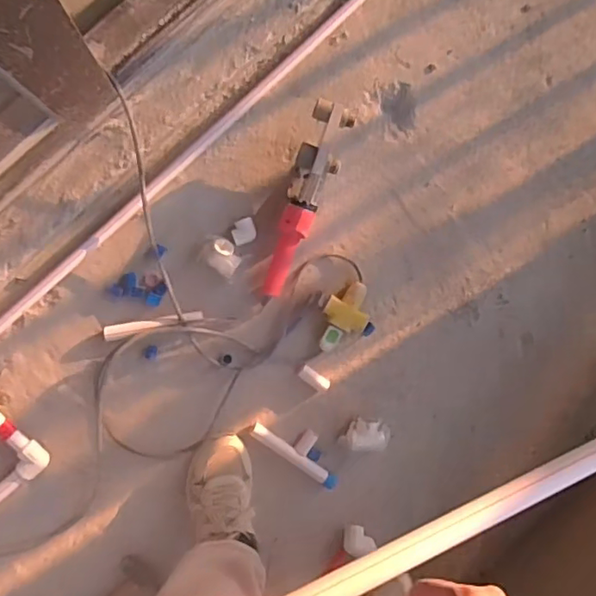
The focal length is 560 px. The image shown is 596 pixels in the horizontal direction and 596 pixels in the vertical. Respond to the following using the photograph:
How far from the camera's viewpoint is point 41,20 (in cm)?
53.6

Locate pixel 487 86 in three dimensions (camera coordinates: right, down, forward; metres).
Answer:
(0.360, -0.401, 1.062)

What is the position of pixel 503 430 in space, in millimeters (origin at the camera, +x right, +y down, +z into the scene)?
(405, 261, 1106)

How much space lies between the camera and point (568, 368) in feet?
3.682

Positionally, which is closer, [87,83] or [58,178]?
[87,83]

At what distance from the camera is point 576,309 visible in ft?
3.636

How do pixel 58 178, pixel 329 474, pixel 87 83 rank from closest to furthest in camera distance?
1. pixel 87 83
2. pixel 58 178
3. pixel 329 474

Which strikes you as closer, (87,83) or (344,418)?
(87,83)

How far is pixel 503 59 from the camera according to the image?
106.3 cm

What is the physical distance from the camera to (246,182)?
1.004 meters

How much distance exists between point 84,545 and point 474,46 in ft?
3.829

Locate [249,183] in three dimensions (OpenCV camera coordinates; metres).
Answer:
(-0.087, -0.205, 1.004)

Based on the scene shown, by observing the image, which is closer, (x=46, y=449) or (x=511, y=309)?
(x=46, y=449)

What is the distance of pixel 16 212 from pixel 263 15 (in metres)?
0.519

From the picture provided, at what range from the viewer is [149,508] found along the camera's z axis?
1.022 meters

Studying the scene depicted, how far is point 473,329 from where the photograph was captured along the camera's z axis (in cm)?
108.4

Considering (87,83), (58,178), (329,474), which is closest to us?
(87,83)

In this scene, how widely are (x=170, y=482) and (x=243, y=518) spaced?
0.155m

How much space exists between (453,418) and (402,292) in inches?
10.62

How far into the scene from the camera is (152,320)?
3.205ft

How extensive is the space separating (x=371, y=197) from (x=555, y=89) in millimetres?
421

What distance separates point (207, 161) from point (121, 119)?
15.7 cm

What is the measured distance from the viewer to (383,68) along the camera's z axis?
1.028 m
